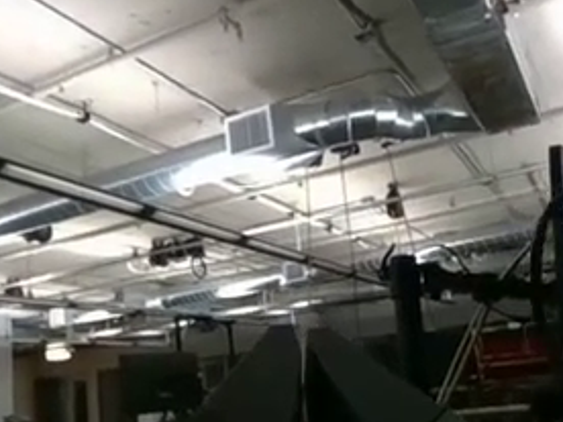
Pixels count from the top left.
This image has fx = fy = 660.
- Let me know whether the surface at 551,131 is farther from the camera than 20 feet.
- no
- Estimate the true distance between the surface at 143,182 and the surface at 404,98. Give it in feet.
- about 5.0 feet
- If you stretched a string from the surface at 31,386 straight to the surface at 43,125, how long would it be? Give it in feet.
- about 5.7 feet
- Camera-to-surface at 143,182 range? Give it in feet.
- about 12.4 feet
- Work out how far the surface at 311,202 is from the surface at 551,131. Give it in feet.
- about 5.5 feet
- From the camera, how far is the surface at 311,202? Give it in feet.
- about 16.2 feet
- Which is nearer in depth, the surface at 135,333 or the surface at 43,125?
- the surface at 43,125
- Is the surface at 31,386 more remote from the camera than the surface at 404,98?
- yes
